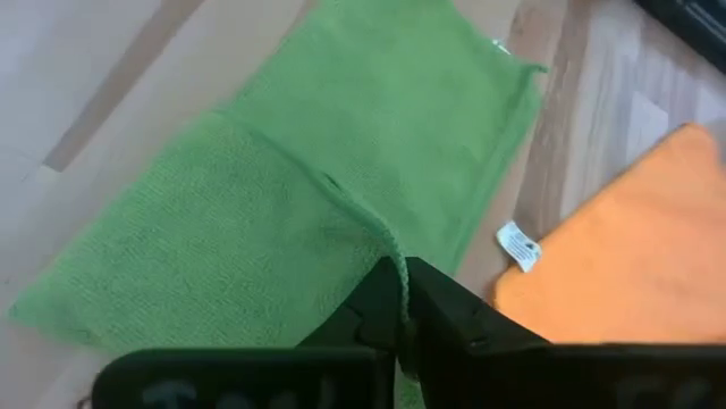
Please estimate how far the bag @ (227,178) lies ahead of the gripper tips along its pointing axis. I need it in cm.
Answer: Bag not visible.
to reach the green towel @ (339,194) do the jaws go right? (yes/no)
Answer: No.
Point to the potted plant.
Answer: Not in the image.
